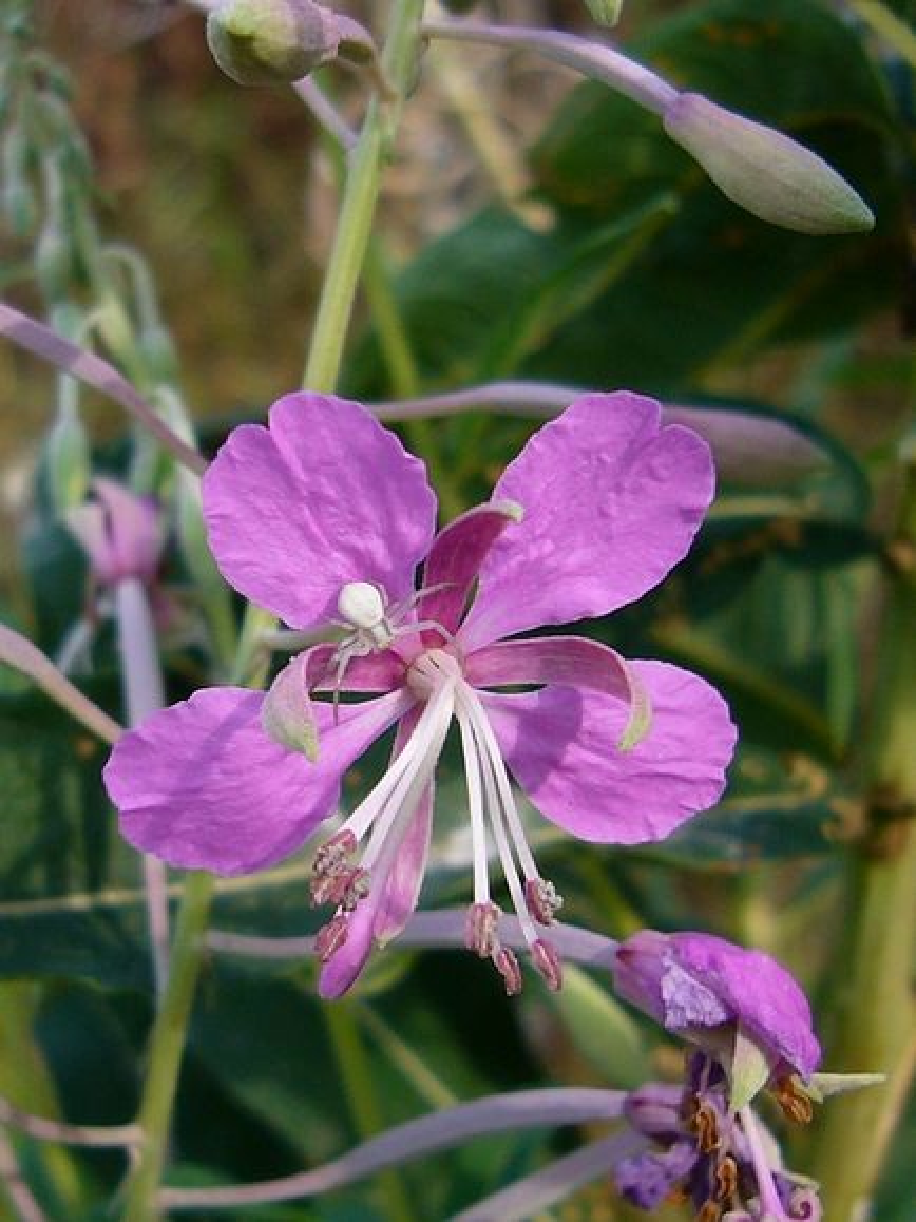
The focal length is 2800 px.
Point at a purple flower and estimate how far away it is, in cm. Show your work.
Position in the image: (435, 667)
Opposite edges: (144, 849), (710, 482)
Size in the image = sqrt((710 - 144)^2 + (849 - 482)^2) = 675 px
True size: about 3.0 cm
Depth = focal length * true size / size in the image = 2800 * 3.0 / 675 = 12.4 cm
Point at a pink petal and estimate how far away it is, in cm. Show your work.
Position in the image: (233, 779)
Opposite edges: (115, 805), (408, 705)
Size in the image = sqrt((408 - 115)^2 + (805 - 705)^2) = 310 px
True size: about 1.4 cm
Depth = focal length * true size / size in the image = 2800 * 1.4 / 310 = 12.6 cm
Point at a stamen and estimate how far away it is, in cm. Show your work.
Position in the image: (497, 815)
Opposite edges: (463, 684), (530, 944)
Size in the image = sqrt((530 - 463)^2 + (944 - 684)^2) = 268 px
True size: about 1.2 cm
Depth = focal length * true size / size in the image = 2800 * 1.2 / 268 = 12.5 cm
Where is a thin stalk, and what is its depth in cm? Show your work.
Position in the image: (252, 625)
Opposite edges: (134, 1216), (404, 1)
Size in the image = sqrt((404 - 134)^2 + (1216 - 1)^2) = 1245 px
True size: about 5.9 cm
Depth = focal length * true size / size in the image = 2800 * 5.9 / 1245 = 13.3 cm
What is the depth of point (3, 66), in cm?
15.8
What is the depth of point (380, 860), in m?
0.128
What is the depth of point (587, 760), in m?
0.127
